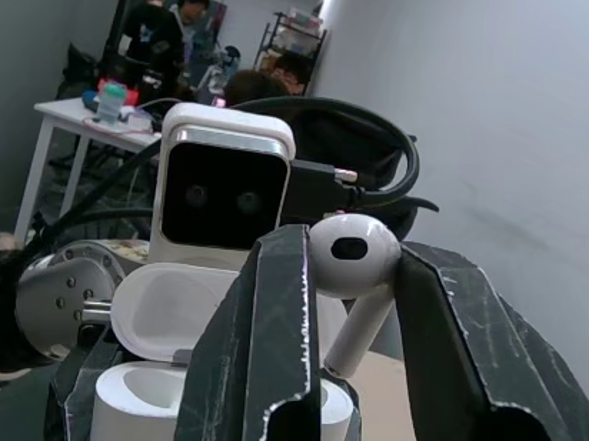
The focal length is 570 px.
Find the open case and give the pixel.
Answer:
(173, 376)

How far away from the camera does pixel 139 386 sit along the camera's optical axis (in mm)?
129

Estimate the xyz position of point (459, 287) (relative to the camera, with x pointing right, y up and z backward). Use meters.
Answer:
(0.022, -0.009, -0.076)

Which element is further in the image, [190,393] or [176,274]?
[176,274]

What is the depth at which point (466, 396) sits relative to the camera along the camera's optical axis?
2.46 inches

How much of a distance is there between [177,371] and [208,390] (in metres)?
0.080

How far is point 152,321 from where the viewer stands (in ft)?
0.488

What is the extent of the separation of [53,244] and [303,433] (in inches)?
10.61

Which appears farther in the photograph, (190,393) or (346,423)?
(346,423)

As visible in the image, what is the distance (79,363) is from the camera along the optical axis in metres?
0.148

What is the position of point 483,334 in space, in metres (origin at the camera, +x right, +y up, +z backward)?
(0.023, -0.014, -0.067)

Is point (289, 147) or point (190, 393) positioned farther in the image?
point (289, 147)

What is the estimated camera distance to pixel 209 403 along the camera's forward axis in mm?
61

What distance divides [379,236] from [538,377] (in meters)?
0.042

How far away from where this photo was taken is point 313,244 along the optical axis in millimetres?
100

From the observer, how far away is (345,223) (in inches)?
3.97

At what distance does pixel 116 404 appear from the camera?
0.377 ft
